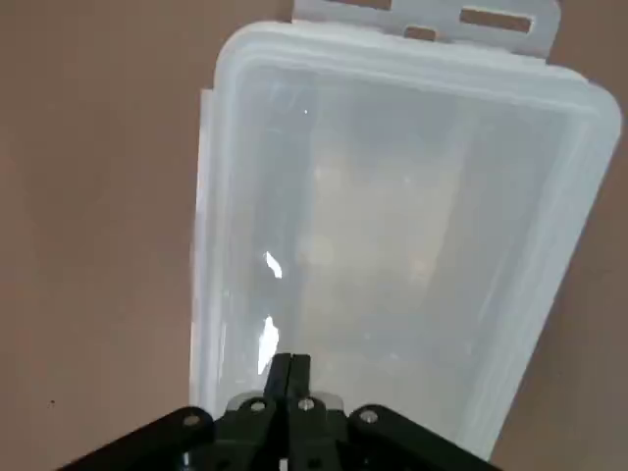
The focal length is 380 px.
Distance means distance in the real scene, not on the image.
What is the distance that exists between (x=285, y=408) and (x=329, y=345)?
19.0cm

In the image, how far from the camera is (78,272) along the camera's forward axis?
30.6cm

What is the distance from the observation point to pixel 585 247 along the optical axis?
0.911ft

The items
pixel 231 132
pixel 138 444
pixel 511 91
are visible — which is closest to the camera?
pixel 138 444

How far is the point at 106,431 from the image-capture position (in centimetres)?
36.1

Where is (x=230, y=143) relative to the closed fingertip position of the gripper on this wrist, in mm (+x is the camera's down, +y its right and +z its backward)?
(-96, -29, -13)

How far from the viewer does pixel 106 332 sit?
1.061ft

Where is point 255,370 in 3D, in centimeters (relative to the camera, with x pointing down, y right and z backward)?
(10.4, -4.6, -29.5)

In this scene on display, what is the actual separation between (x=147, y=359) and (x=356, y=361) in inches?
7.15

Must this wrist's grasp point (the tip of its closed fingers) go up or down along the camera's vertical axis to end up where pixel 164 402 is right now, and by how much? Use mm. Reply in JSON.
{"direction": "down", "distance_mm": 97}

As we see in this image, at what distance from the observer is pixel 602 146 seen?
5.50 inches

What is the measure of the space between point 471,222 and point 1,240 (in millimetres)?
359

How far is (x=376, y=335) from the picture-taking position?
0.980 feet

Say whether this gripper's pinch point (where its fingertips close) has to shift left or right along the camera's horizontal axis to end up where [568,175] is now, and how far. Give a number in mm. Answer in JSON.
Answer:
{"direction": "right", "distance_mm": 120}

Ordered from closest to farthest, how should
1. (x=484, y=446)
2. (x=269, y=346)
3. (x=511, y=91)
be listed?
1. (x=511, y=91)
2. (x=484, y=446)
3. (x=269, y=346)

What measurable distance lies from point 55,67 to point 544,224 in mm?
318

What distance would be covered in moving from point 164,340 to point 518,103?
0.309 m

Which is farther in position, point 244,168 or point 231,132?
point 244,168

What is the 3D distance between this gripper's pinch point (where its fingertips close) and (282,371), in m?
0.023

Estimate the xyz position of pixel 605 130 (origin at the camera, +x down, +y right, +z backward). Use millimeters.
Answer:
(-39, 105, -136)

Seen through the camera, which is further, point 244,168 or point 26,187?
point 26,187

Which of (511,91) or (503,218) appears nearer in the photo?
(511,91)

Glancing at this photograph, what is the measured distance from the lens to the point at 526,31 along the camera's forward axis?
233mm

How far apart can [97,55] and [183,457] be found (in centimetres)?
26.1

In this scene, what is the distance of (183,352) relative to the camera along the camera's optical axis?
1.070 ft

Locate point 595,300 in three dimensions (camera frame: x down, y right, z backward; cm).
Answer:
(4.9, 21.6, -29.1)

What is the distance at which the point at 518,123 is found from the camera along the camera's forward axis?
204mm
